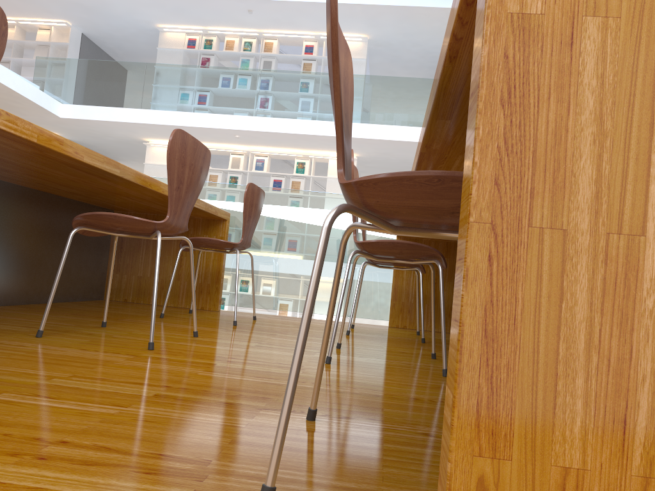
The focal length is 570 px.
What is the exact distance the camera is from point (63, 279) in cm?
303

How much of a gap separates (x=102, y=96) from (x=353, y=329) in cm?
736

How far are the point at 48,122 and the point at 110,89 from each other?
1.25 metres

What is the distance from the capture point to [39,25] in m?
10.2

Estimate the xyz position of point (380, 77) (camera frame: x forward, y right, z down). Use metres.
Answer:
(8.41, 0.78, -2.50)

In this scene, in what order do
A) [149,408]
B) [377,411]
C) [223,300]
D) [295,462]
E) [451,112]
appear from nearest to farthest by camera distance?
1. [295,462]
2. [451,112]
3. [149,408]
4. [377,411]
5. [223,300]

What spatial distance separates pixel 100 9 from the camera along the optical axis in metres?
9.44

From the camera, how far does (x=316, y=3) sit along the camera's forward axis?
8521 millimetres

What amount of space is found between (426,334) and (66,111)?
763cm

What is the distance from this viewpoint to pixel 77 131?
962 centimetres

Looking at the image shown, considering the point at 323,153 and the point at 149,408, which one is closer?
the point at 149,408

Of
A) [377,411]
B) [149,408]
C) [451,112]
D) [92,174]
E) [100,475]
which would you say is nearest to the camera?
[100,475]

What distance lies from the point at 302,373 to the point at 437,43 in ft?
29.5

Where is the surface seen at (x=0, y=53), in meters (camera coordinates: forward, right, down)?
(1.04, -0.60, -0.35)

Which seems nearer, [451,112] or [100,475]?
[100,475]

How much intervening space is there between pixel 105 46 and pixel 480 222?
12.2 m

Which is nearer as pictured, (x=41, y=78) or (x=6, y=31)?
(x=6, y=31)

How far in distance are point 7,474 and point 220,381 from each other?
0.68m

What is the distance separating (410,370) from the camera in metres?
1.78

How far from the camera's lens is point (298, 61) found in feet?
32.4

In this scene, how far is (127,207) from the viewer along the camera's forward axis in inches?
127

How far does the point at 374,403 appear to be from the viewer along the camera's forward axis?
1253mm

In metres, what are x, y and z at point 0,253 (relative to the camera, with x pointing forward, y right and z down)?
(2.53, -1.45, 0.04)
